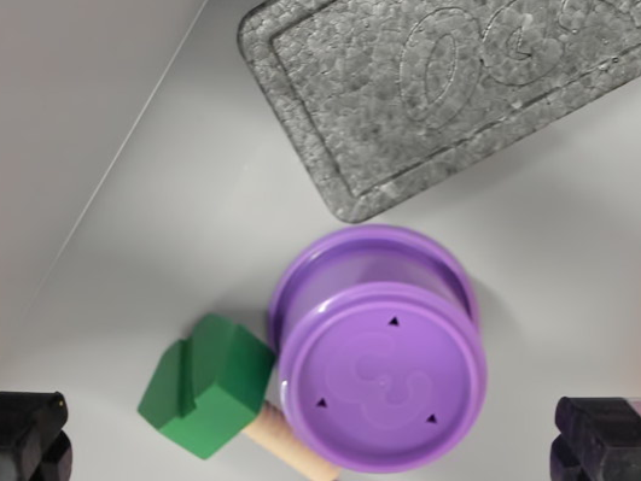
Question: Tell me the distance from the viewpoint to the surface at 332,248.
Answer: 16.5 centimetres.

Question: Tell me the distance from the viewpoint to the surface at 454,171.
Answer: 13.6 centimetres.

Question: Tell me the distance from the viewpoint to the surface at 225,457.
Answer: 18.3 centimetres.

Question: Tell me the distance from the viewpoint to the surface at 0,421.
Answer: 9.9 centimetres.

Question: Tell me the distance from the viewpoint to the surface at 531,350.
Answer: 17.5 centimetres.

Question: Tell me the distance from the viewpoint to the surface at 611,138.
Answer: 16.0 centimetres.

